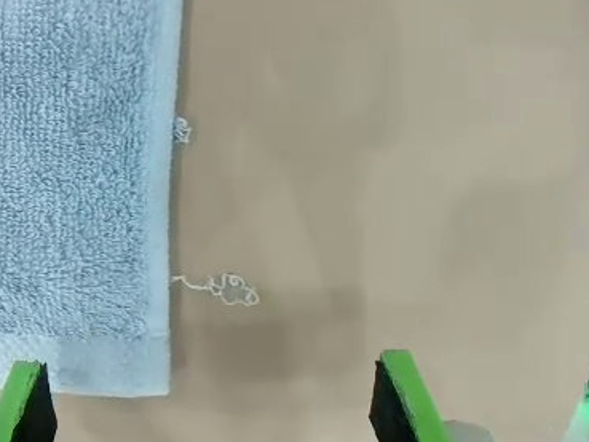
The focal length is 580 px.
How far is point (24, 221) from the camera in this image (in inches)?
5.38

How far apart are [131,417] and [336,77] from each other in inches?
4.43

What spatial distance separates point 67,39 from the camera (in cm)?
12.5

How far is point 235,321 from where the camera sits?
0.157m

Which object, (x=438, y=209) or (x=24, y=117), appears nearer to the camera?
(x=24, y=117)

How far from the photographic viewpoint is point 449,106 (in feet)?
0.494

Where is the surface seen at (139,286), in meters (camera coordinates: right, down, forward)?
(-0.041, 0.017, 0.148)

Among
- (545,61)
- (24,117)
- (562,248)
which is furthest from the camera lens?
(562,248)

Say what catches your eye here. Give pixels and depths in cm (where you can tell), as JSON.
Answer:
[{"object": "tan table", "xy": [422, 138], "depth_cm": 15.2}, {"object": "small thread", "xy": [222, 291]}]

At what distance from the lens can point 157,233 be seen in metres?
0.145

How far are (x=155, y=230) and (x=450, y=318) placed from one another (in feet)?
0.301

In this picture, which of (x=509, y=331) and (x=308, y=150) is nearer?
(x=308, y=150)

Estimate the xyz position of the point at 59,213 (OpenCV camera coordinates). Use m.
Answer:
(-0.059, -0.002, 0.138)

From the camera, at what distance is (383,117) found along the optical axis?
148mm

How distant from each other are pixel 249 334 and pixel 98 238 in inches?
1.95

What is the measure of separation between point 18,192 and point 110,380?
0.060 metres

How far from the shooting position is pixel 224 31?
133 millimetres

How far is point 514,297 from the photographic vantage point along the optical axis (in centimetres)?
17.4
